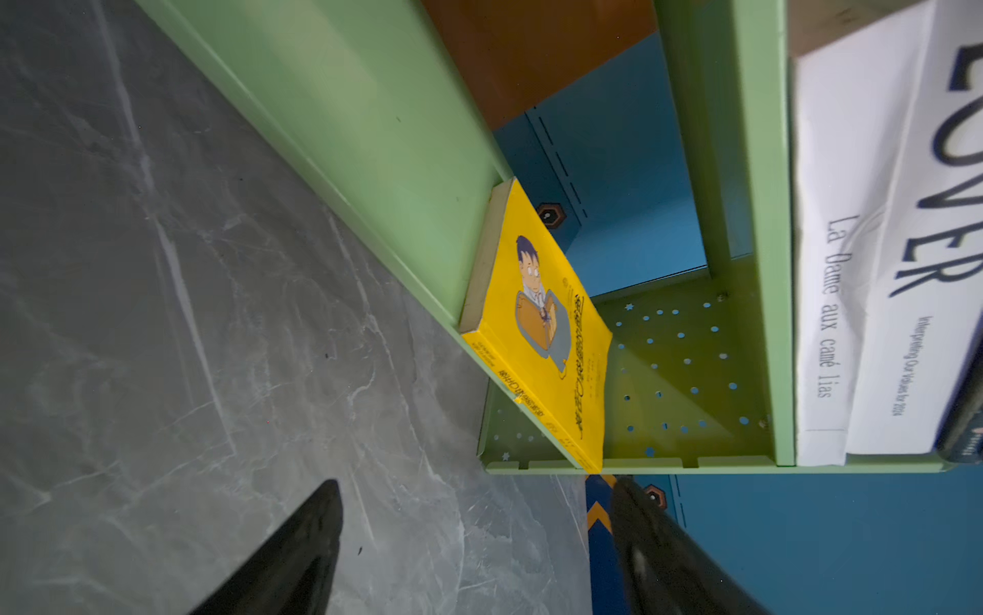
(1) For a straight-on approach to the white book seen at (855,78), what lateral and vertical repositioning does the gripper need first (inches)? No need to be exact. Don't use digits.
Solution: Right by four inches, up by four inches
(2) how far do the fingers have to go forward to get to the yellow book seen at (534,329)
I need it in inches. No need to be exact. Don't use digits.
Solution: Six inches
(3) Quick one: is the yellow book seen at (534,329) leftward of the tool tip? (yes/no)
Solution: No
